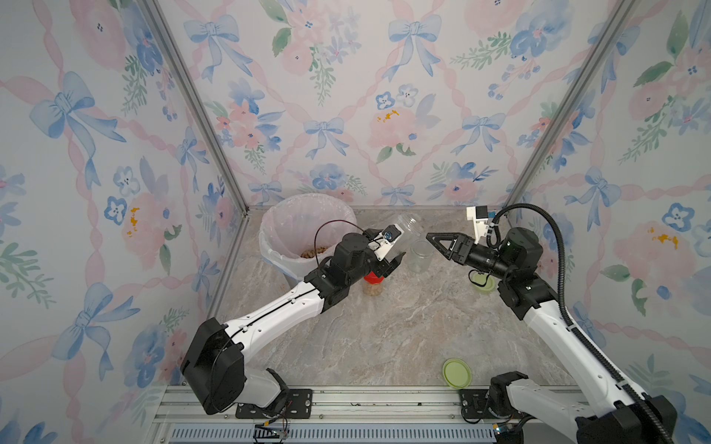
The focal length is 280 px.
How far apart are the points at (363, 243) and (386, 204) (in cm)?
70.5
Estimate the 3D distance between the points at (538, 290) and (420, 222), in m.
0.676
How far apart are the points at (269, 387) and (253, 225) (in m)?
0.729
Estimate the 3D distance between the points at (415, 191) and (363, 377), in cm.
76.6
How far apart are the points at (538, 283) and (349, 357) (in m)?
0.555
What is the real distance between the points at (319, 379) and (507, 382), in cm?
49.5
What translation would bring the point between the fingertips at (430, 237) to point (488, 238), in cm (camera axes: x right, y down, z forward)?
12.0, 0.1, -5.4
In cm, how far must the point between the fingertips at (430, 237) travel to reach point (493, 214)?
15.1
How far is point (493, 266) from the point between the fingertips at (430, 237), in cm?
15.9
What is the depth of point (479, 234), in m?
0.645
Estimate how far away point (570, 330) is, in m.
0.478
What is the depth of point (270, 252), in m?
0.738
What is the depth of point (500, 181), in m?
1.168
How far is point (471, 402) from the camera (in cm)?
75.6
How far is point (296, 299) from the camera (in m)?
0.522
